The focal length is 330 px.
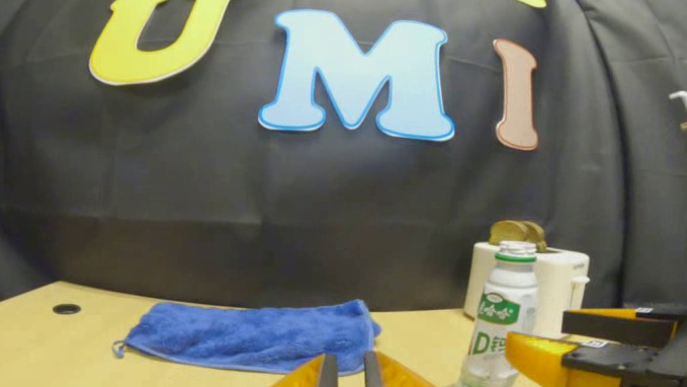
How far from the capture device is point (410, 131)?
620mm

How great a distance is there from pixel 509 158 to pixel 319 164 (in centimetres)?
43.3

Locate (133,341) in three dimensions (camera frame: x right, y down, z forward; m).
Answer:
(-0.283, 0.215, 0.321)

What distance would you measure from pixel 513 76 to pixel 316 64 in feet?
1.61

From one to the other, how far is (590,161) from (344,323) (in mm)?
751

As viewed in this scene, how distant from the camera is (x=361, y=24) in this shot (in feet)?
2.11

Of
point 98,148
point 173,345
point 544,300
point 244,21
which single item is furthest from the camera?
point 244,21

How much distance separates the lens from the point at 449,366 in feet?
1.23

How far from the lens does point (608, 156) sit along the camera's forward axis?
639 millimetres

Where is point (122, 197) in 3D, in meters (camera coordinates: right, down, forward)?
(-0.422, -0.002, 0.520)

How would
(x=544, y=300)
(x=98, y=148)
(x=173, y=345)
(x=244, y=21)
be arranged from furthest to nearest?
1. (x=244, y=21)
2. (x=98, y=148)
3. (x=544, y=300)
4. (x=173, y=345)

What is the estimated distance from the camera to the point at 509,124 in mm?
684

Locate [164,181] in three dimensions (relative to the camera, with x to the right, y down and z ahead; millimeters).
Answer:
(-333, -30, 543)

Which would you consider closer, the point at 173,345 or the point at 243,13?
the point at 173,345

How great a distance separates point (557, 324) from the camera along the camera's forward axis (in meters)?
0.40

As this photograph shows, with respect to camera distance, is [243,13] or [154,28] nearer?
[154,28]

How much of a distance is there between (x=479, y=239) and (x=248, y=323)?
492 millimetres

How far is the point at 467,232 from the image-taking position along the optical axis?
0.64m

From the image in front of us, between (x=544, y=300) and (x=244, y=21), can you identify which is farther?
(x=244, y=21)

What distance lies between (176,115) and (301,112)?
0.800 feet

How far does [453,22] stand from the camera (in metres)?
0.69

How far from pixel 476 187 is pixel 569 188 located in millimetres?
298

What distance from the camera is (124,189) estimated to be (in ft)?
1.71
